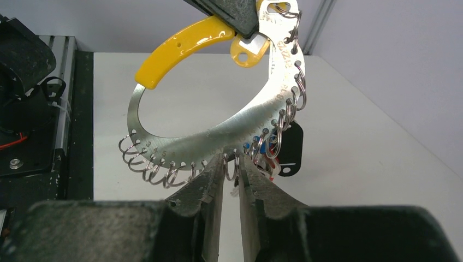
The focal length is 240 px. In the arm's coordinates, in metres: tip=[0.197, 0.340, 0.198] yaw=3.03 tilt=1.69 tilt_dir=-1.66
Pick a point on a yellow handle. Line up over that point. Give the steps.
Yellow handle: pixel (208, 32)
Going straight down, the gripper lands at: (201, 260)
Error right in the picture ≈ -0.024 m, ignoring height (the point only appears right of the landing spot because of the viewpoint)
Error up in the picture ≈ 0.056 m
Picture right, in the arm's axes = (cos(yaw), sin(yaw)) = (cos(3.03), sin(3.03)) = (-0.994, 0.111)
Picture up, in the arm's axes = (-sin(yaw), cos(yaw)) = (-0.111, -0.994)
Move = error right · picture right + error up · picture up = -0.024 · (-0.994, 0.111) + 0.056 · (-0.111, -0.994) = (0.018, -0.058) m
New position = tip + move = (0.197, 0.340) + (0.018, -0.058) = (0.215, 0.282) m
Length of the move = √(0.018² + (-0.058)²) = 0.061 m
Lined up already (within 0.02 m)? 0.061 ≥ 0.02, so no
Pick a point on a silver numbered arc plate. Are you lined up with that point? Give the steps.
Silver numbered arc plate: pixel (191, 148)
Going straight down, the gripper lands at: (201, 260)
Error right in the picture ≈ -0.025 m
Error up in the picture ≈ 0.008 m
Picture right, in the arm's axes = (cos(yaw), sin(yaw)) = (cos(3.03), sin(3.03)) = (-0.994, 0.111)
Picture up, in the arm's axes = (-sin(yaw), cos(yaw)) = (-0.111, -0.994)
Move = error right · picture right + error up · picture up = -0.025 · (-0.994, 0.111) + 0.008 · (-0.111, -0.994) = (0.024, -0.011) m
New position = tip + move = (0.197, 0.340) + (0.024, -0.011) = (0.221, 0.329) m
Length of the move = √(0.024² + (-0.011)²) = 0.026 m
Lined up (within 0.02 m)? 0.026 ≥ 0.02, so no
